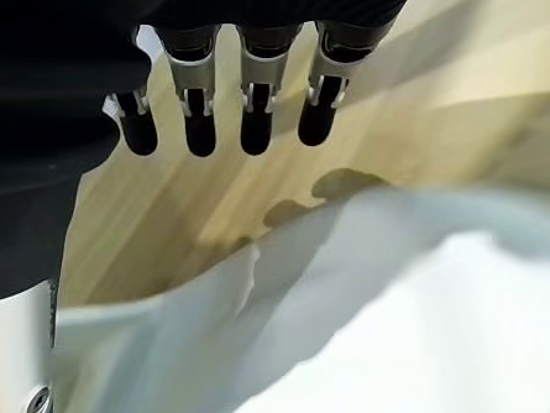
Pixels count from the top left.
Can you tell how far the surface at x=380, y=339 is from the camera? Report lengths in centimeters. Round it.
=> approx. 13 centimeters
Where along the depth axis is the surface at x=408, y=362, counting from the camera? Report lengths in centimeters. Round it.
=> approx. 13 centimeters
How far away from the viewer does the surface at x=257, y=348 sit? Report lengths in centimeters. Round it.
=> approx. 15 centimeters
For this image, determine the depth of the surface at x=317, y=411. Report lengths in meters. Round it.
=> approx. 0.13 meters
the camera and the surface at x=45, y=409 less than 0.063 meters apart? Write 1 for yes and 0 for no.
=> 0
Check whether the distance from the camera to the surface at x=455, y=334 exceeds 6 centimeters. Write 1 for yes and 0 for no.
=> 1
